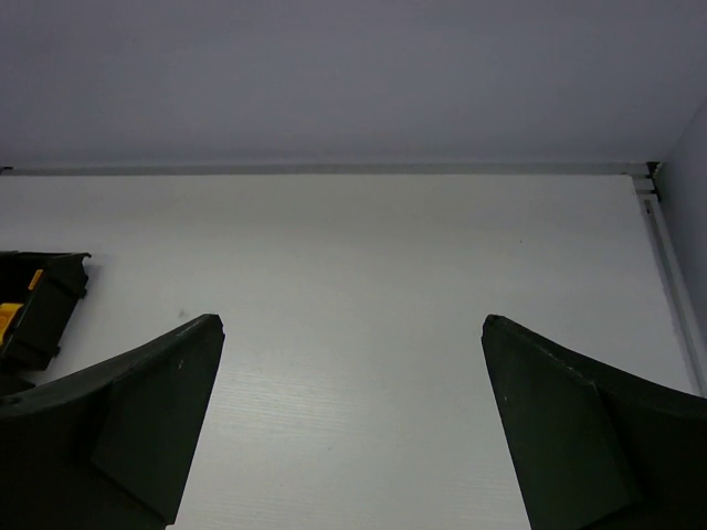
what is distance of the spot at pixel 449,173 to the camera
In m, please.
0.669 m
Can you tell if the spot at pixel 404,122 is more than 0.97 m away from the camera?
no
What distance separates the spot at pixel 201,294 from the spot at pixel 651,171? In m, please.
0.672 m
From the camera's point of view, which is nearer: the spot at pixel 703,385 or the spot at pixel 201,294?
the spot at pixel 703,385
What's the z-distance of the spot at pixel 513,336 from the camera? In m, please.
0.120 m
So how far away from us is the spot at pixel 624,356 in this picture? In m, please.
0.489 m
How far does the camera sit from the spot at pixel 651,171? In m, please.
0.628 m
